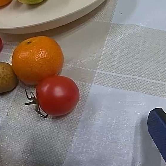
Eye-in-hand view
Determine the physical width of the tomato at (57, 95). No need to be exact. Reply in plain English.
Measured across, the tomato at (57, 95) comes to 0.03 m.

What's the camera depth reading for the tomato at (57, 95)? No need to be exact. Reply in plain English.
From where the picture was taken, the tomato at (57, 95) is about 0.13 m away.

